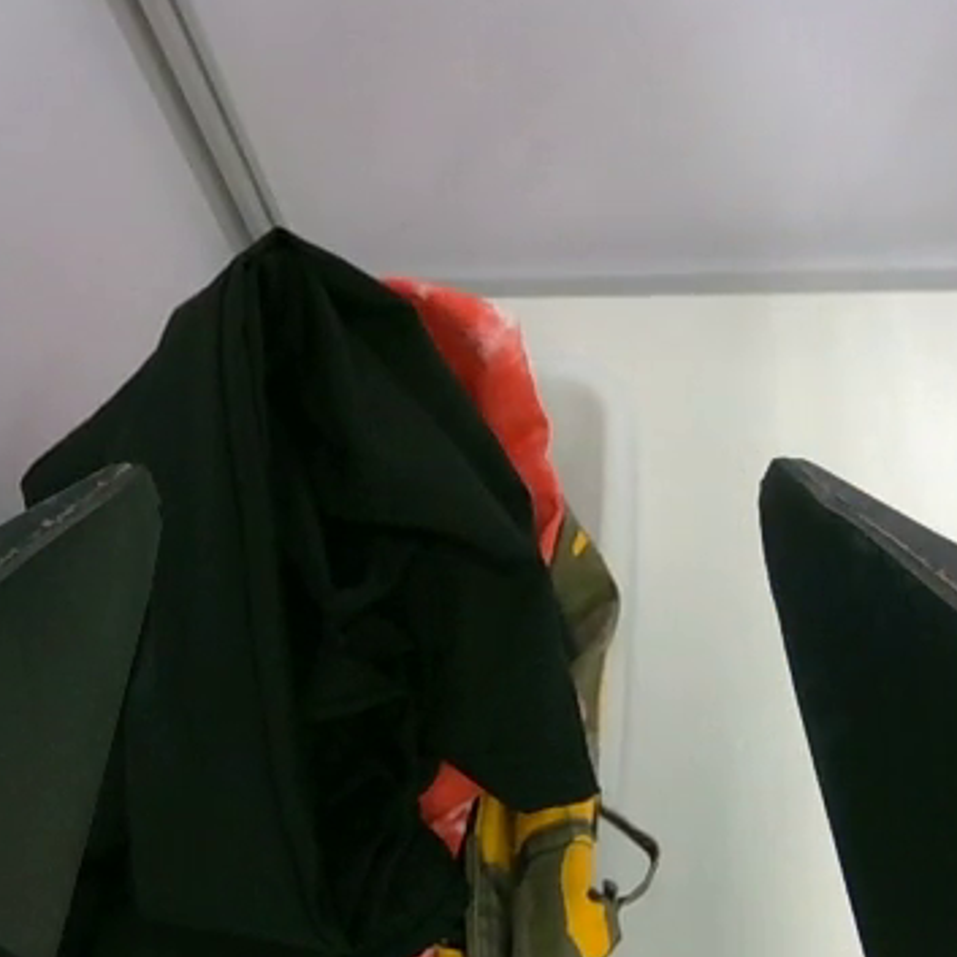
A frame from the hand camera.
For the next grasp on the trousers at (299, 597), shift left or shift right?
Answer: Left
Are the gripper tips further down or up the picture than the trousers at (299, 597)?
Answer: Up
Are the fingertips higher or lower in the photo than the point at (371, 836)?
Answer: Higher
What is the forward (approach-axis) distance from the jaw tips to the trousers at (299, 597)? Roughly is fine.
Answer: 6cm
